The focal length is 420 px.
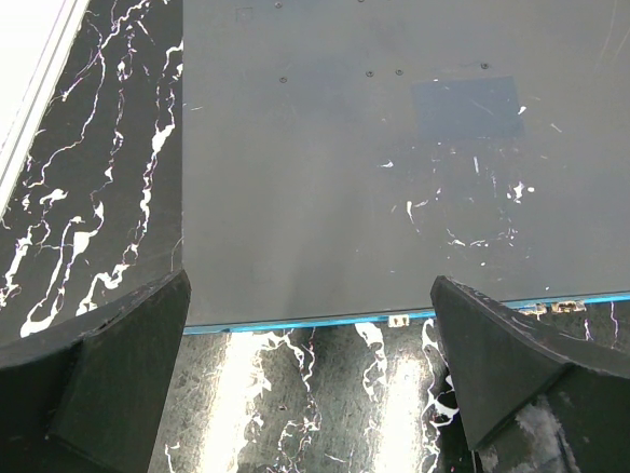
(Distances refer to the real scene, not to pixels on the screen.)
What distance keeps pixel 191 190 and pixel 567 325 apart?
11.98 inches

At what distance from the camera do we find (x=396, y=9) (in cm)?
34.1

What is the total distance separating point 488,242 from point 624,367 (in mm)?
234

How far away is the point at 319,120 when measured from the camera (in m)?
0.319

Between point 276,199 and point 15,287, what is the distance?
22.6 centimetres

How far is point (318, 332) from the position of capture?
32.5cm

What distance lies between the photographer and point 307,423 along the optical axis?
0.310m

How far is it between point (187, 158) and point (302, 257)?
0.376 ft

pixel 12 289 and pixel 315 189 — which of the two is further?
pixel 12 289

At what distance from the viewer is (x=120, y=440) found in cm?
9.7

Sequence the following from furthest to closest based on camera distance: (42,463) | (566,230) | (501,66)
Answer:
(501,66)
(566,230)
(42,463)

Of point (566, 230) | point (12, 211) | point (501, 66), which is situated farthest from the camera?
point (12, 211)

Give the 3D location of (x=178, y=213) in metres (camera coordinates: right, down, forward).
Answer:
(-0.113, -0.019, 0.349)

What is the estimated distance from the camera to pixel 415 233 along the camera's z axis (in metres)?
0.297

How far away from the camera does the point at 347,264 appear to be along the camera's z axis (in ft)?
0.962

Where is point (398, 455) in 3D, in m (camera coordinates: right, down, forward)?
(0.061, 0.158, 0.304)

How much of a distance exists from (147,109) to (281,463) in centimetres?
31.1

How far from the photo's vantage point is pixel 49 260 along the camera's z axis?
1.121 ft

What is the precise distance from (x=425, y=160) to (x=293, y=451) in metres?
0.234

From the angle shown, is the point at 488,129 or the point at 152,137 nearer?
the point at 488,129

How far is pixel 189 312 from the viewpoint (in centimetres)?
28.7

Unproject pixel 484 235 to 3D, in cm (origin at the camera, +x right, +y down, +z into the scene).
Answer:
(12.0, 0.0, 29.6)

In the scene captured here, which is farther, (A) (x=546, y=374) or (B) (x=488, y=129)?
(B) (x=488, y=129)
